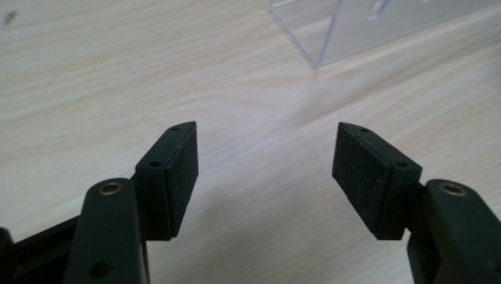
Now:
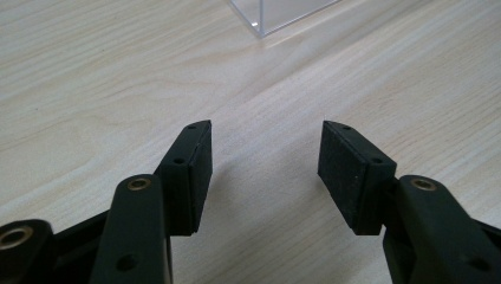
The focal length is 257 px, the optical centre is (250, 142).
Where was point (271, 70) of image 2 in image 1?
[326, 99]
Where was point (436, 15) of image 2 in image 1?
[477, 65]
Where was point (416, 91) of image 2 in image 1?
[460, 134]
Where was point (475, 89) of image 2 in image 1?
out of view
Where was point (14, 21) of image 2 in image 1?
[85, 27]
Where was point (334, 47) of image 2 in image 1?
[384, 85]
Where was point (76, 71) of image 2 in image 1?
[142, 79]
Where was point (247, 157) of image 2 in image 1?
[304, 179]
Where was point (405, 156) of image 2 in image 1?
hidden
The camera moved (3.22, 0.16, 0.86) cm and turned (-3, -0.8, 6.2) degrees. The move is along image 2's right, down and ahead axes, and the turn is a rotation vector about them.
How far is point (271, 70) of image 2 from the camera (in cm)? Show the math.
Match in image 1: (326, 99)
Lens distortion: small
With the camera's turn undone = (326, 99) rotated by (3, 0.8, -6.2) degrees = (325, 77)
Disparity in x = 325 - 271 = 54 px
Pixels from centre = 325 - 250 = 75 px
Depth = (focal length × move right - pixels from centre × move ahead) / disparity = (257 × 3.22 - 75 × 0.86) / 54 = (827.54 - 64.5) / 54 = 763.04 / 54 = 14.1 cm
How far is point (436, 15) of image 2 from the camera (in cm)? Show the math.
Match in image 1: (477, 65)
Lens distortion: small
With the camera's turn undone = (477, 65) rotated by (3, 0.8, -6.2) degrees = (477, 24)
Disparity in x = 477 - 436 = 41 px
Pixels from centre = 477 - 250 = 227 px
Depth = (focal length × move right - pixels from centre × move ahead) / disparity = (257 × 3.22 - 227 × 0.86) / 41 = (827.54 - 195.22) / 41 = 632.32 / 41 = 15.4 cm
